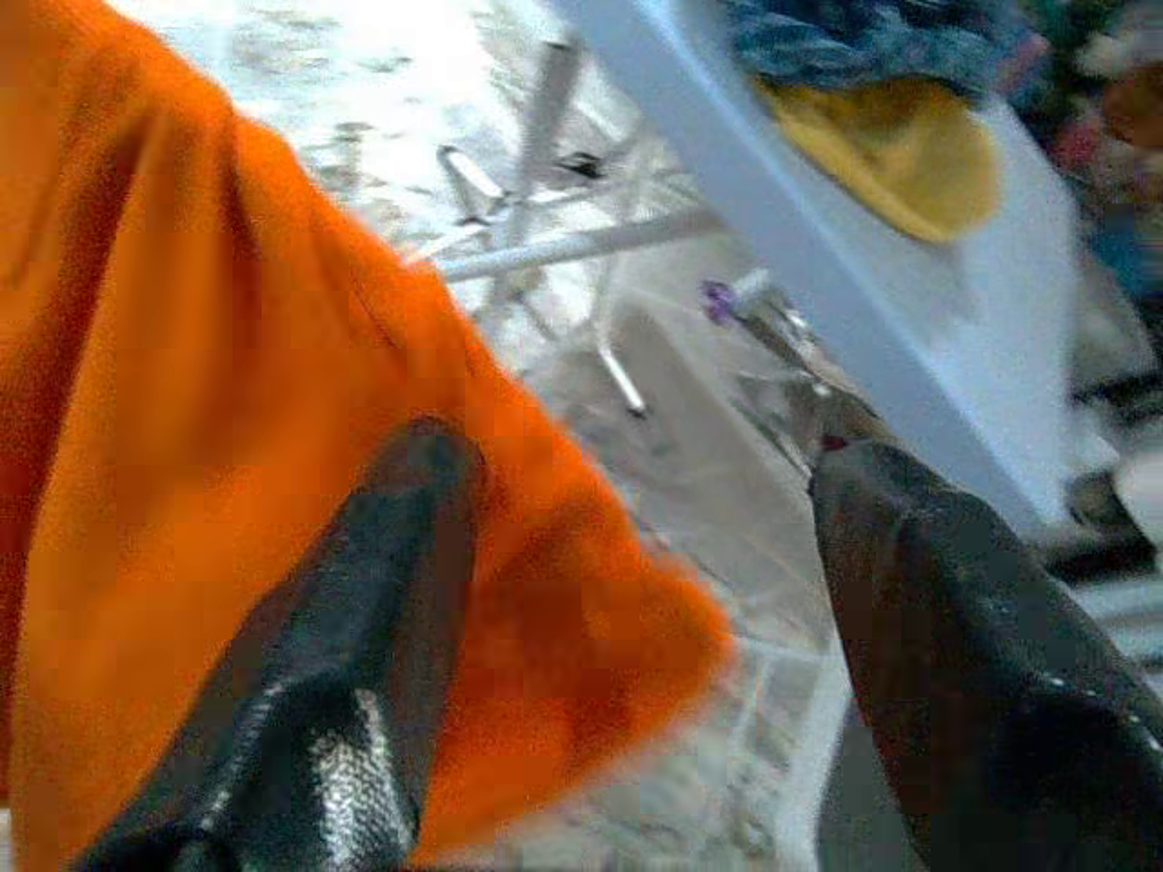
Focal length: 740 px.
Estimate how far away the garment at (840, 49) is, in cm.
38.6
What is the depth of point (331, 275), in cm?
10.6
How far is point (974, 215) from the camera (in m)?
0.463
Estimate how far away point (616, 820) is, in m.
0.972
